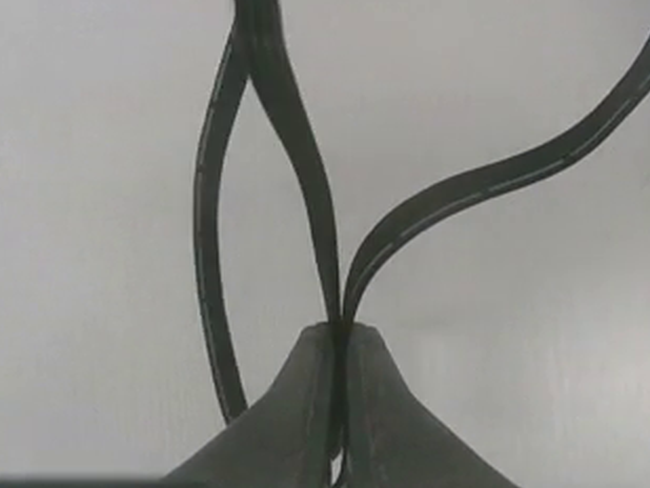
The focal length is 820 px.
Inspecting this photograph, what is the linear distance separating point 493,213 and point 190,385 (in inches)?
6.87

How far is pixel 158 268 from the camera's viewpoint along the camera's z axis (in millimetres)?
428

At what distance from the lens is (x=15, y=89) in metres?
0.456

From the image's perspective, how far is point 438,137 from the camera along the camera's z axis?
40.2 centimetres

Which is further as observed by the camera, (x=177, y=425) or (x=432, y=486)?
(x=177, y=425)

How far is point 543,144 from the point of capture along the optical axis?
1.286ft

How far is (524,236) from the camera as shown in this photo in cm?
38.9

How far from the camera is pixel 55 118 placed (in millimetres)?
449

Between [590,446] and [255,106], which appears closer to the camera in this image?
[590,446]

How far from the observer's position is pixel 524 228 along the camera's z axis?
1.277ft

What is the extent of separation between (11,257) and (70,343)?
0.059m

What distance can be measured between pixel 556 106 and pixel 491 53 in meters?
0.041

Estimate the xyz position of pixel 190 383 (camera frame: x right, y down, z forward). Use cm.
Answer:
(-6.8, 7.1, 41.8)

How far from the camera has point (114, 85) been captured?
443 mm

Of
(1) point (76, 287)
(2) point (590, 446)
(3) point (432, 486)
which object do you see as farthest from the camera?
(1) point (76, 287)

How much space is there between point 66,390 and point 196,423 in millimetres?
75

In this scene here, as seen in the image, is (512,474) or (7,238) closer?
(512,474)

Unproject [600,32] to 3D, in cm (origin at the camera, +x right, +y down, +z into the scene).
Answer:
(13.2, -10.1, 39.1)

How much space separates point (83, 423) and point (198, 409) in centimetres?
6.5

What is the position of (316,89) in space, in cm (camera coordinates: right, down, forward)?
(-0.4, -7.8, 41.8)

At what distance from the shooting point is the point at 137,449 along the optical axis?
1.381 ft

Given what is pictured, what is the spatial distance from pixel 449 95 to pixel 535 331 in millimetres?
122

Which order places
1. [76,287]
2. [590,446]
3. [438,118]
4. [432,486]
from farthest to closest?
1. [76,287]
2. [438,118]
3. [590,446]
4. [432,486]
